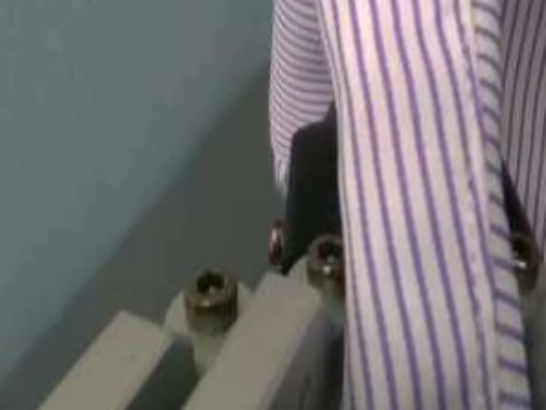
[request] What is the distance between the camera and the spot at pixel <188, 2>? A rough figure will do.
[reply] I'd say 0.55 m.
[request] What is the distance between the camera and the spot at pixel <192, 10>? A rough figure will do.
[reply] I'd say 0.55 m.
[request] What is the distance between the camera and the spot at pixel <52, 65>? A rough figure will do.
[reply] I'd say 0.50 m.
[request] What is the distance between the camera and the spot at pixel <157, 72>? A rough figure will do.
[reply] I'd say 0.55 m.
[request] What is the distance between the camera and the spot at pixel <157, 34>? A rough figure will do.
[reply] I'd say 0.54 m.
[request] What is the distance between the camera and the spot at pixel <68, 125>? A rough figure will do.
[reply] I'd say 0.52 m.
